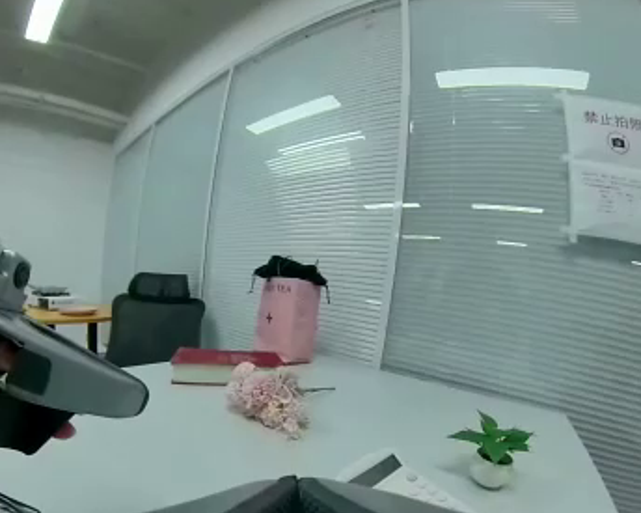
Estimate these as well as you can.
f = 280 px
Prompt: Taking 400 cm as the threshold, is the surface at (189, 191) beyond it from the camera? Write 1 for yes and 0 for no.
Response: 0

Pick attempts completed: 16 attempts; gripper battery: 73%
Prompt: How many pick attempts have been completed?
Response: 16 pick attempts have been completed.

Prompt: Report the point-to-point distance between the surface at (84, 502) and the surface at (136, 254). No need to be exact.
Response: 244 cm.

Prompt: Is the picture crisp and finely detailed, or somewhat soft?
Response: Somewhat soft

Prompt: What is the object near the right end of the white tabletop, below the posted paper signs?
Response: It is a small green plant in a white pot.

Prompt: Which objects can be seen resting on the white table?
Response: Pink bag, red book, pink flowers, calculator, potted plant

